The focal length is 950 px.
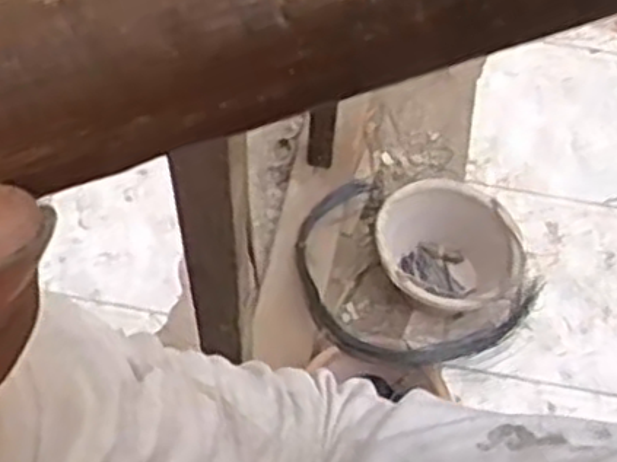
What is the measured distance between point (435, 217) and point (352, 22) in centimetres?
165.6

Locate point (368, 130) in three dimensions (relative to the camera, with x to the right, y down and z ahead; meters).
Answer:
(0.119, -0.200, 1.884)

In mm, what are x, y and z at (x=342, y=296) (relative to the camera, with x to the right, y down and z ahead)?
(63, 122, 1764)

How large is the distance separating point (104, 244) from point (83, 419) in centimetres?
156.6

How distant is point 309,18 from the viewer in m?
0.098

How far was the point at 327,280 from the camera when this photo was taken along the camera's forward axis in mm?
1732

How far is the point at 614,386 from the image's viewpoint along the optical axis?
171.2 centimetres

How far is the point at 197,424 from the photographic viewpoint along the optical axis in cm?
31.1

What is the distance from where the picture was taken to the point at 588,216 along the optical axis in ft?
6.023

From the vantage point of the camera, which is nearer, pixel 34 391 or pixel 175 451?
pixel 34 391

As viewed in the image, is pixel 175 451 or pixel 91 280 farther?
pixel 91 280

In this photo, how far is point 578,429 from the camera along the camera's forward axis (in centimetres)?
33.7

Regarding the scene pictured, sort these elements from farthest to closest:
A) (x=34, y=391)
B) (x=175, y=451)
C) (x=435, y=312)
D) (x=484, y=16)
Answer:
(x=435, y=312), (x=175, y=451), (x=34, y=391), (x=484, y=16)

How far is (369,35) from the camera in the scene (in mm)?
99

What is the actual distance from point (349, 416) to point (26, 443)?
0.161 m

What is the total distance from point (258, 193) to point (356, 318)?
0.317 m

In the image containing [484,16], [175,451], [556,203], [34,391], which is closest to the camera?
[484,16]

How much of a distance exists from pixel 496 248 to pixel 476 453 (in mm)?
1395

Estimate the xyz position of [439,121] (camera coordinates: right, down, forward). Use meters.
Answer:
(0.267, -0.222, 1.917)

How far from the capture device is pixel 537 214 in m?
1.844

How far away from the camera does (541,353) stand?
1703 mm

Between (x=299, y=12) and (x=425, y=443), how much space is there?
26.8 cm

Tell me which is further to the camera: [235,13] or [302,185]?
[302,185]
